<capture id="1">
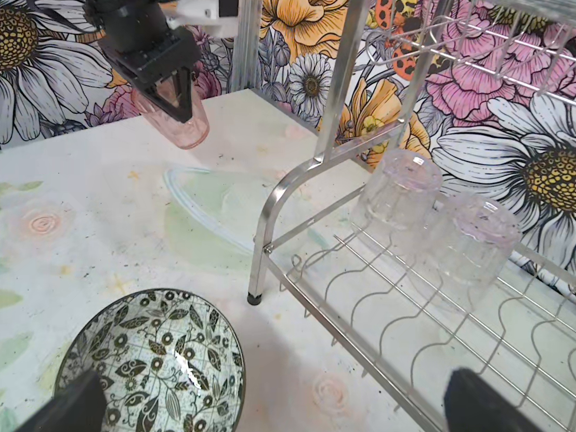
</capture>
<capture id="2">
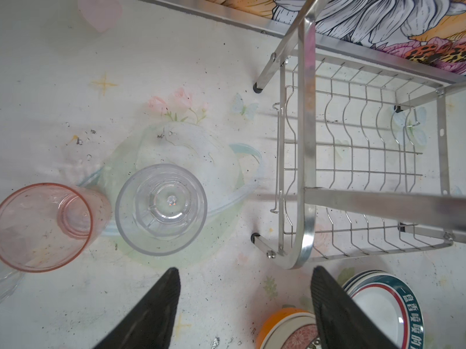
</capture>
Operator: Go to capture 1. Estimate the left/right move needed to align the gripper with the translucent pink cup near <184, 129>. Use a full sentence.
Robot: The lateral shift required before the jaws line up with the translucent pink cup near <184, 129> is 10.6 cm left.
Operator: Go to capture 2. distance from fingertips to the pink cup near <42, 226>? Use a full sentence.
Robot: The gap from the gripper tips to the pink cup near <42, 226> is around 28.2 cm.
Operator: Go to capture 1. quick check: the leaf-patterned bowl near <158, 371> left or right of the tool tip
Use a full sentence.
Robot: Relative to the gripper, the leaf-patterned bowl near <158, 371> is on the left.
